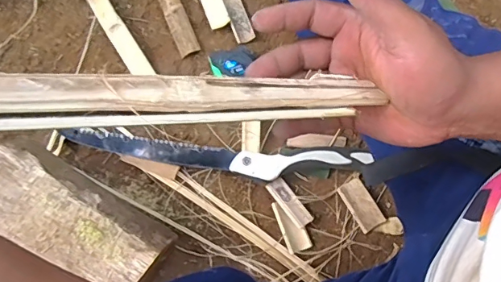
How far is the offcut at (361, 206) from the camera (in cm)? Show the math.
Edges: (345, 182), (376, 228)
Physical size ≈ 9.2 cm
Size in pixels = √((376 - 345)² + (228 - 182)²) = 55 px
Focal length ≈ 450 px
Distance from the camera = focal length × physical size / size in pixels = 450 × 9.2 / 55 = 75.3 cm
